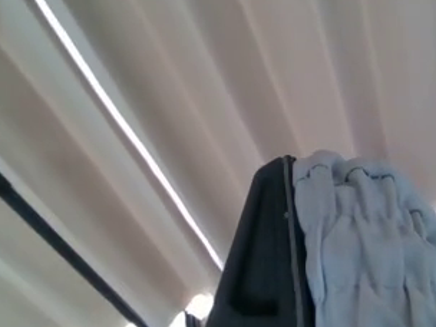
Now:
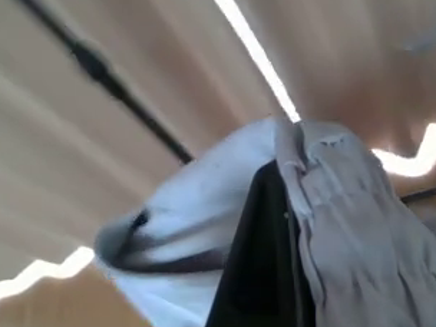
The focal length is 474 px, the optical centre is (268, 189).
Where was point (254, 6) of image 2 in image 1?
[144, 120]
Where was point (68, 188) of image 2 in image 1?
out of view
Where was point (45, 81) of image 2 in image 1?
out of view
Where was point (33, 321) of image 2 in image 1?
out of view
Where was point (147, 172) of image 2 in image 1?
[48, 281]
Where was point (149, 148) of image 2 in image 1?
[51, 256]
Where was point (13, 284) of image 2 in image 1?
out of view
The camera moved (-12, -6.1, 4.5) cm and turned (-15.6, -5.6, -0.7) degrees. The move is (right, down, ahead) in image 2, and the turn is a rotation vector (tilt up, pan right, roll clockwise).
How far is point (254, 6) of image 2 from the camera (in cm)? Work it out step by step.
Match in image 1: (144, 120)
Lens distortion: small
With the camera's turn undone = (144, 120) rotated by (15.6, 5.6, 0.7) degrees = (186, -19)
Parallax in x = 186 - 254 = -68 px
Pixels from centre = 186 - 268 = -82 px
Depth = (focal length × move right - pixels from centre × move ahead) / parallax = (474 × (-12) - (-82) × 4.5) / (-68) = (-5688 - (-369)) / (-68) = -5319 / (-68) = 78.2 cm
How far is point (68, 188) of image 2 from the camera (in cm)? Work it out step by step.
Match in image 1: out of view, so can't triangulate
Estimated depth ≈ 117.0 cm
